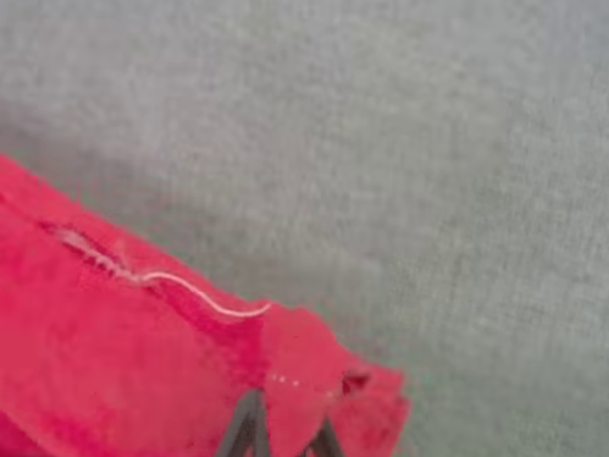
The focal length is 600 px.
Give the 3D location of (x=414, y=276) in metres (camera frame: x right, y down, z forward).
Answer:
(0.031, 0.014, 0.173)

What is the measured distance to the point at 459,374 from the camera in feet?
0.541

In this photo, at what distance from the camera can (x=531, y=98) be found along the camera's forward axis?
195 millimetres

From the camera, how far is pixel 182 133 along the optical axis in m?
0.183

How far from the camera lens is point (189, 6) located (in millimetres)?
199

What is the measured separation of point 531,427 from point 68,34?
181 mm

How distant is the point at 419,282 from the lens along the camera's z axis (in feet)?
0.565

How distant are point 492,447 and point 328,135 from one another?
100 mm

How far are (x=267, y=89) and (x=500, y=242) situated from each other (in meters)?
0.083

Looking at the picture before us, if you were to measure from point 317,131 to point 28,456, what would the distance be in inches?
4.82

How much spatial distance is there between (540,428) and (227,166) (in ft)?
0.375

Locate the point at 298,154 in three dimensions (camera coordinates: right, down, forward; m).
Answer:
(-0.002, -0.021, 0.183)

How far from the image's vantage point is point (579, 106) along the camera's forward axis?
195 millimetres

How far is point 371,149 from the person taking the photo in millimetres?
185

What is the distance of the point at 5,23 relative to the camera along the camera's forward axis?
7.66 inches

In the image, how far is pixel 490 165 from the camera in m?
0.186

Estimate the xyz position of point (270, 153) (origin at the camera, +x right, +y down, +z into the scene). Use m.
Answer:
(-0.010, -0.022, 0.183)

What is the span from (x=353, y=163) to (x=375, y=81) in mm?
29
